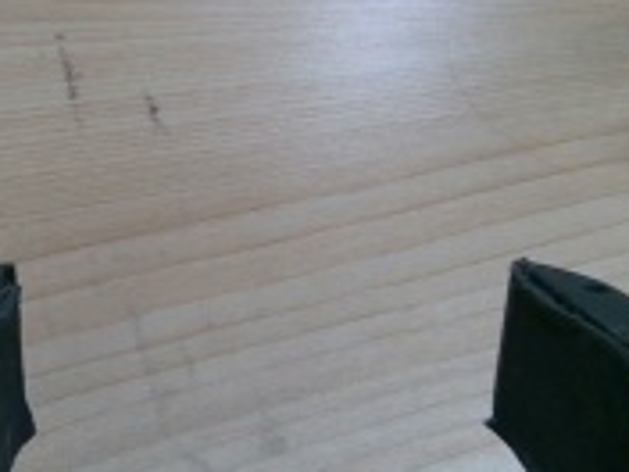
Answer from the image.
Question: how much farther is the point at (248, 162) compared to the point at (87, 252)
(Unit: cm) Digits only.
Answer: 2.9

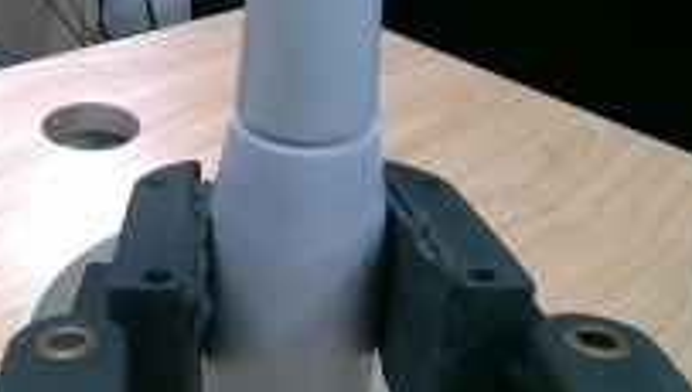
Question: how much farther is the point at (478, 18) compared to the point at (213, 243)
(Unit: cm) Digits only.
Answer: 107.3

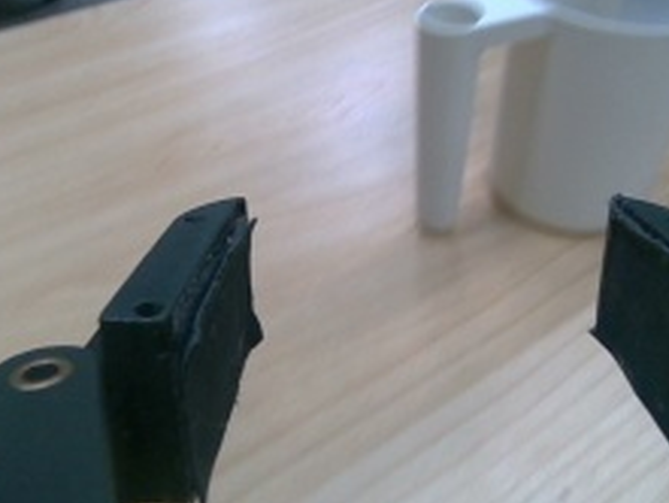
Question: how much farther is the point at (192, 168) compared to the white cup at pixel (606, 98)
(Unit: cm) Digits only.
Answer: 8.8

